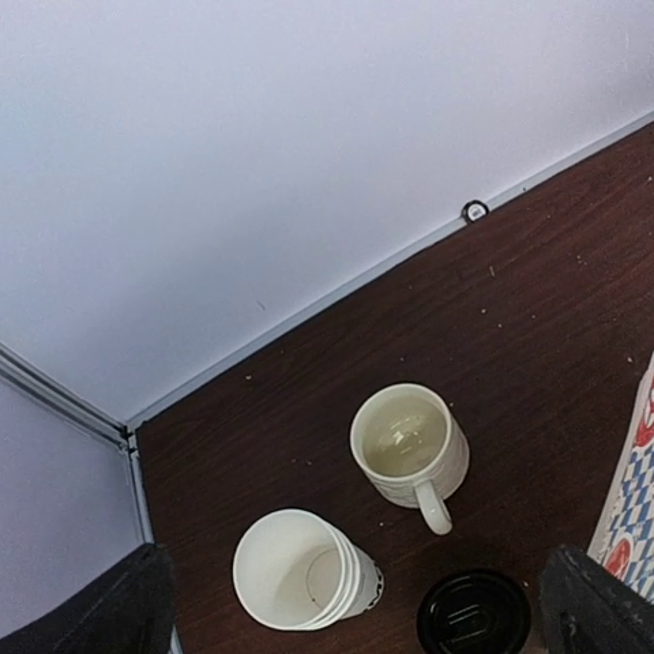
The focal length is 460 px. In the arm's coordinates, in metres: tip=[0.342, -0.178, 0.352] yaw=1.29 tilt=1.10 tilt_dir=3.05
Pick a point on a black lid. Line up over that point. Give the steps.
Black lid: pixel (473, 612)
Spot straight below the gripper: (479, 614)
Gap right in the image ≈ -0.005 m
Gap up in the image ≈ 0.003 m
Image right, in the arm's axes = (cos(yaw), sin(yaw)) = (cos(1.29), sin(1.29)) = (0.277, 0.961)
Image up, in the arm's axes = (-sin(yaw), cos(yaw)) = (-0.961, 0.277)
Move = gap right · image right + gap up · image up = -0.005 · (0.277, 0.961) + 0.003 · (-0.961, 0.277) = (-0.004, -0.004) m
Goal = tip + move = (0.342, -0.178) + (-0.004, -0.004) = (0.338, -0.182) m
Length of the move = √((-0.004)² + (-0.004)²) = 0.006 m
Lined up before the move (within 0.02 m)? 0.006 < 0.02, so yes
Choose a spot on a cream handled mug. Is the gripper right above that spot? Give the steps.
Cream handled mug: pixel (410, 448)
Spot straight below the gripper: (479, 614)
Gap right in the image ≈ -0.058 m
Gap up in the image ≈ 0.173 m
Image right, in the arm's axes = (cos(yaw), sin(yaw)) = (cos(1.29), sin(1.29)) = (0.277, 0.961)
Image up, in the arm's axes = (-sin(yaw), cos(yaw)) = (-0.961, 0.277)
Move = gap right · image right + gap up · image up = -0.058 · (0.277, 0.961) + 0.173 · (-0.961, 0.277) = (-0.182, -0.008) m
Goal = tip + move = (0.342, -0.178) + (-0.182, -0.008) = (0.160, -0.186) m
Length of the move = √((-0.182)² + (-0.008)²) = 0.182 m
Lined up (within 0.02 m)? 0.182 ≥ 0.02, so no
